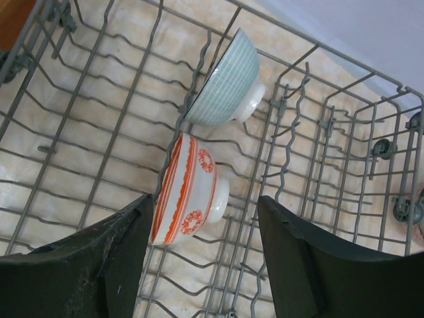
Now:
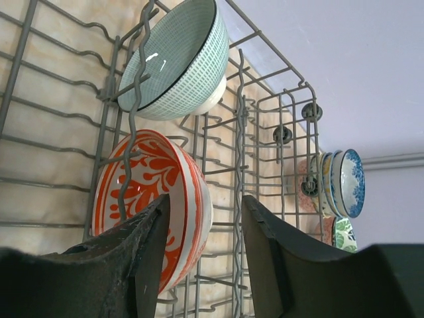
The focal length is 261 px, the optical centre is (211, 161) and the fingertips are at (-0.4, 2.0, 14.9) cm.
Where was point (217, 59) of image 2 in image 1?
[236, 69]
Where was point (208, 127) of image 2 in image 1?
[276, 135]
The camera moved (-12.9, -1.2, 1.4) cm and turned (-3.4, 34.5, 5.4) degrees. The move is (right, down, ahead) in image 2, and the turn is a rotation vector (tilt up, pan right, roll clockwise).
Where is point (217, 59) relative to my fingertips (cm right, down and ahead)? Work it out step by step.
In image 1: (236, 69)
Lens distortion: small
With the camera's turn undone = (236, 69) rotated by (3.4, -34.5, -5.4) degrees = (53, 41)
Parallax in x = 53 − 217 = -164 px
Pixels from centre = 53 − 211 = -158 px
Depth = (focal length × move right − pixels from centre × move ahead) ÷ parallax = (261 × (-12.9) − (-158) × 1.4) ÷ (-164) = (-3366.9 − (-221.2)) ÷ (-164) = -3145.7 ÷ (-164) = 19.2 cm
Right of the camera = (x − centre x) × depth ÷ focal length = (217 − 211) × 19.2 ÷ 261 = 0.4 cm
Down from the camera = (y − centre y) × depth ÷ focal length = (59 − 161) × 19.2 ÷ 261 = -7.5 cm
From the fingertips = (right, down, depth) − fingertips = (0.4, -7.5, 19.2) − (-0.4, 2.0, 14.9) = (0.8, -9.5, 4.3) cm
Between the fingers? no
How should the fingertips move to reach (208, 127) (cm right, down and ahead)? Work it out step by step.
In image 1: (276, 135)
Lens distortion: small
With the camera's turn undone = (276, 135) rotated by (3.4, -34.5, -5.4) degrees = (110, 119)
Parallax in x = 110 − 208 = -98 px
Pixels from centre = 110 − 211 = -101 px
Depth = (focal length × move right − pixels from centre × move ahead) ÷ parallax = (261 × (-12.9) − (-101) × 1.4) ÷ (-98) = (-3366.9 − (-141.4)) ÷ (-98) = -3225.5 ÷ (-98) = 32.9 cm
Right of the camera = (x − centre x) × depth ÷ focal length = (208 − 211) × 32.9 ÷ 261 = -0.4 cm
Down from the camera = (y − centre y) × depth ÷ focal length = (127 − 161) × 32.9 ÷ 261 = -4.3 cm
From the fingertips = (right, down, depth) − fingertips = (-0.4, -4.3, 32.9) − (-0.4, 2.0, 14.9) = (0.0, -6.3, 18.0) cm
Between the fingers? no
